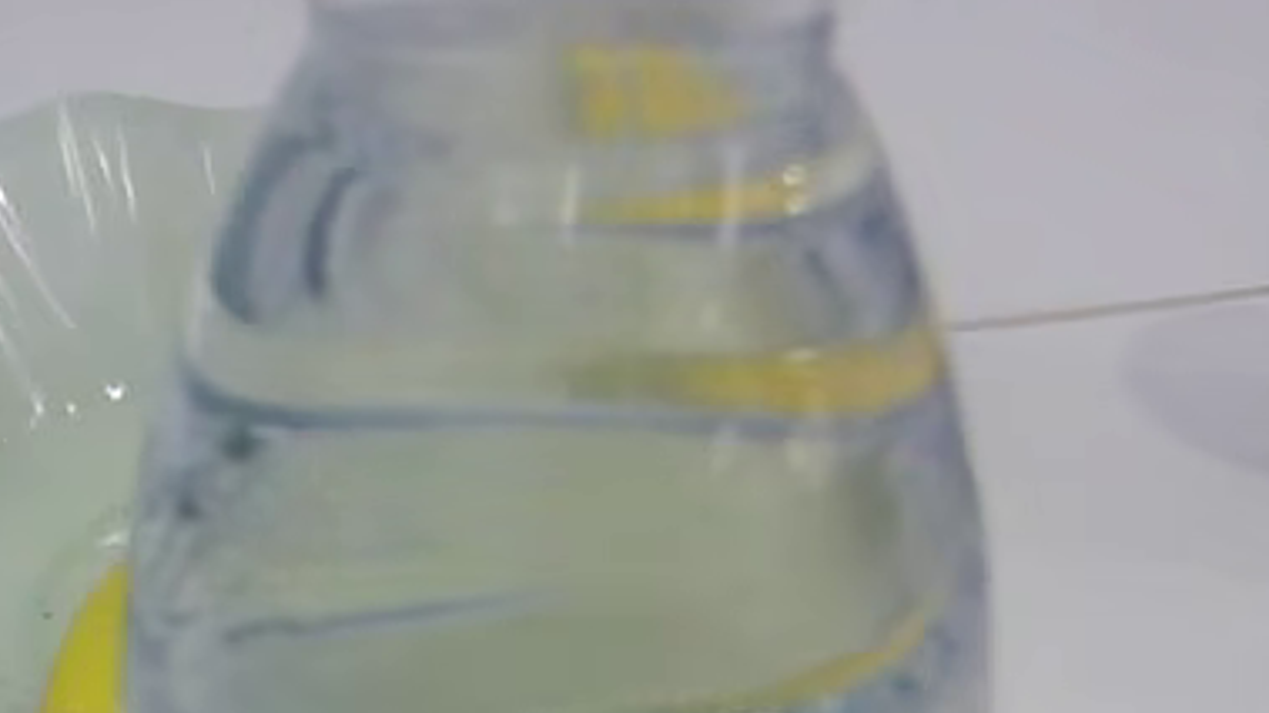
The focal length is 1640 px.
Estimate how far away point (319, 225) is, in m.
0.392
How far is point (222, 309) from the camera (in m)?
0.360
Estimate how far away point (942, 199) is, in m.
0.460
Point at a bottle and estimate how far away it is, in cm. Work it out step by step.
Pixel: (557, 600)
Endpoints: (135, 533), (979, 533)
Size in pixels = 979 − 135 = 844 px
True size ≈ 16.2 cm
Depth = focal length × true size / size in pixels = 1640 × 16.2 / 844 = 31.5 cm
